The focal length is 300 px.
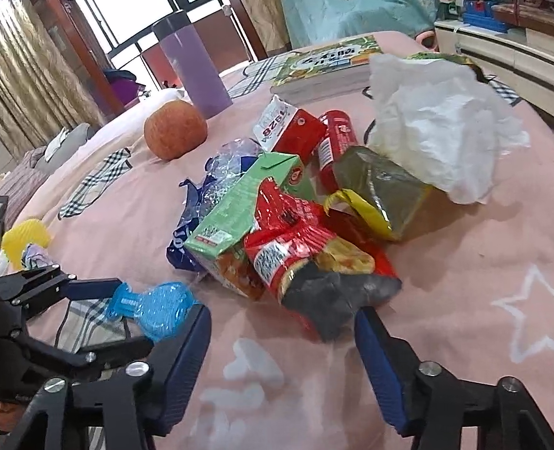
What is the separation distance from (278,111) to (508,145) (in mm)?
201

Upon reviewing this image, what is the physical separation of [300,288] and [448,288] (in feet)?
0.26

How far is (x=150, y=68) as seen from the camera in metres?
3.28

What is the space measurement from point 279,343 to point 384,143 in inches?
4.69

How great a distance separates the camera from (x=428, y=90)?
13.4 centimetres

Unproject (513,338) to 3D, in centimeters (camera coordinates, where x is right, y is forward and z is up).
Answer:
(10.7, 9.7, -5.1)

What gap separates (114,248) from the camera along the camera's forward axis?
0.30 metres

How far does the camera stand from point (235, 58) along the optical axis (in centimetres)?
335.2

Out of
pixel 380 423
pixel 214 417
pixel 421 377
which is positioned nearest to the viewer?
pixel 421 377

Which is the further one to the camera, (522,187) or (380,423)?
(522,187)

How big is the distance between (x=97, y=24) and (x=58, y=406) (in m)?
4.45

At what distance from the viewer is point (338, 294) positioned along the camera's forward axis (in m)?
0.12

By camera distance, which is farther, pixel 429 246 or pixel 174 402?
pixel 429 246

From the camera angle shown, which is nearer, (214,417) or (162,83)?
(214,417)

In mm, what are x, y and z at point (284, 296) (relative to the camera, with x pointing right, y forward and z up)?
(3, 118, -29)

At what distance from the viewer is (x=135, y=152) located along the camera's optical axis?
0.52 m

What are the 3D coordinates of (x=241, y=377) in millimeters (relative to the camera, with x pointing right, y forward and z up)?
(-19, 143, -80)

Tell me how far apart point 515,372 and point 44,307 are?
30.3cm

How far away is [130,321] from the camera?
0.678 ft

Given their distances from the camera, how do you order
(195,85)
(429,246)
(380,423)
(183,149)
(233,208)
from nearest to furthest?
(380,423), (429,246), (233,208), (183,149), (195,85)

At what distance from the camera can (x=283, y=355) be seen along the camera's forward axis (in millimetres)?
144

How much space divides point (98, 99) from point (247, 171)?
2700 mm

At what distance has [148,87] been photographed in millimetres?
3366
